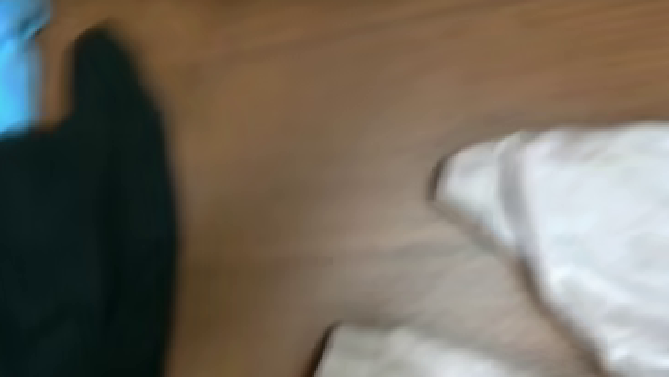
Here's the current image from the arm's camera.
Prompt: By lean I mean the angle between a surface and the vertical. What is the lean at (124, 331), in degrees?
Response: 54

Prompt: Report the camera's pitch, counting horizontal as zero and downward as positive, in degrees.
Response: 80

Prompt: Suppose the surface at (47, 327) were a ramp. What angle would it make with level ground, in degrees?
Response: 3

